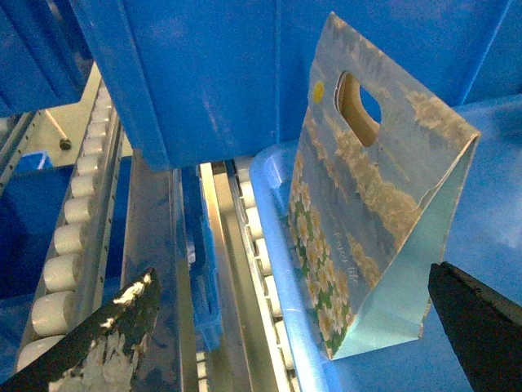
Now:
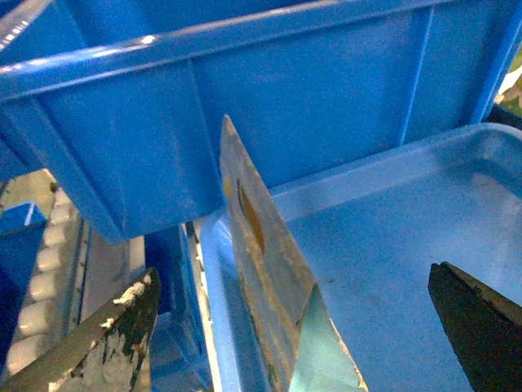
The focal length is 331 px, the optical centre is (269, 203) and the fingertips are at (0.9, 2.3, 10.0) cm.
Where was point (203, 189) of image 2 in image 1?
[246, 131]
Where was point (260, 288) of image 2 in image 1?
[350, 192]
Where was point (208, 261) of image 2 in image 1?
[260, 198]
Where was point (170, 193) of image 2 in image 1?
[216, 131]
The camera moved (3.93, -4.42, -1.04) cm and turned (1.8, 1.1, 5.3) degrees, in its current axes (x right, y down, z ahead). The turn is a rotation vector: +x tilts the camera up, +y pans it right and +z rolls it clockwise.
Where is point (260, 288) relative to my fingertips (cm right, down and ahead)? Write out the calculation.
Match in image 1: (350, 192)
Lens distortion: small
With the camera's turn undone = (350, 192) rotated by (-1.8, -1.1, -5.3) degrees = (342, 195)
Disparity in y = 195 − 288 = -93 px
Pixels from centre = 195 − 203 = -8 px
Depth = (focal length × move down − pixels from centre × move ahead) / disparity = (331 × (-4.42) − (-8) × (-1.04)) / (-93) = (-1463.02 − 8.32) / (-93) = -1471.34 / (-93) = 15.8 cm
Right of the camera = (x − centre x) × depth / focal length = (260 − 269) × 15.8 / 331 = -0.4 cm
Down from the camera = (y − centre y) × depth / focal length = (288 − 203) × 15.8 / 331 = 4.1 cm
From the fingertips = (right, down, depth) − fingertips = (-0.4, 4.1, 15.8) − (0.9, 2.3, 10.0) = (-1.3, 1.8, 5.8) cm
Between the fingers? no
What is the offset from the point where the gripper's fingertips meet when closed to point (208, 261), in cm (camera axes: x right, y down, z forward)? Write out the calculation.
Match in image 1: (260, 198)
Lens distortion: small
With the camera's turn undone = (260, 198) rotated by (-1.8, -1.1, -5.3) degrees = (254, 210)
Disparity in y = 210 − 261 = -51 px
Pixels from centre = 210 − 203 = 7 px
Depth = (focal length × move down − pixels from centre × move ahead) / disparity = (331 × (-4.42) − 7 × (-1.04)) / (-51) = (-1463.02 − (-7.28)) / (-51) = -1455.74 / (-51) = 28.5 cm
Right of the camera = (x − centre x) × depth / focal length = (208 − 269) × 28.5 / 331 = -5.3 cm
Down from the camera = (y − centre y) × depth / focal length = (261 − 203) × 28.5 / 331 = 5.0 cm
From the fingertips = (right, down, depth) − fingertips = (-5.3, 5.0, 28.5) − (0.9, 2.3, 10.0) = (-6.2, 2.7, 18.5) cm
Between the fingers? no
